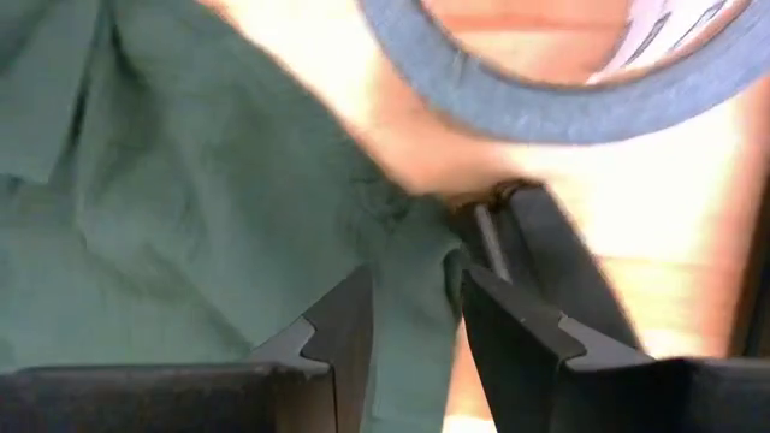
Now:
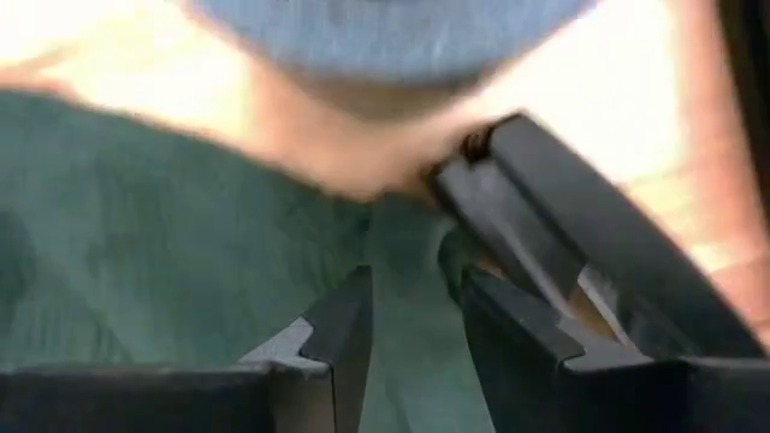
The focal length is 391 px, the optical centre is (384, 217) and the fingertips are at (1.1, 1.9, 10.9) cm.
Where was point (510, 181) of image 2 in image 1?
[518, 234]
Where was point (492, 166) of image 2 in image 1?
[508, 219]
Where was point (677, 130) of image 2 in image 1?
[698, 234]
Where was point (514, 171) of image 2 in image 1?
[520, 230]
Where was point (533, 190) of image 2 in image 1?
[529, 248]
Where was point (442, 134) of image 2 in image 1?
[489, 164]
